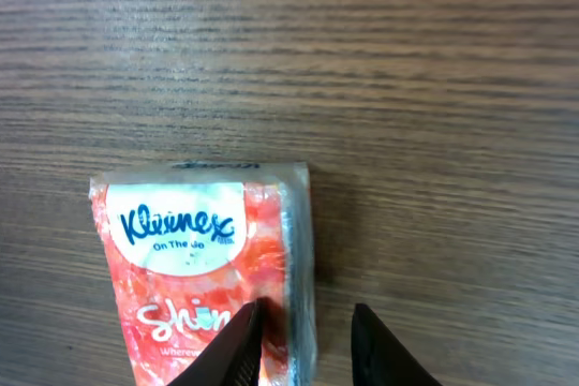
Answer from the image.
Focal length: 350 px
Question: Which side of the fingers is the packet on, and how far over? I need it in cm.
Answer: 2.5cm left.

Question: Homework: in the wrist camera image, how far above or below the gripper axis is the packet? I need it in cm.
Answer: 2.9cm up.

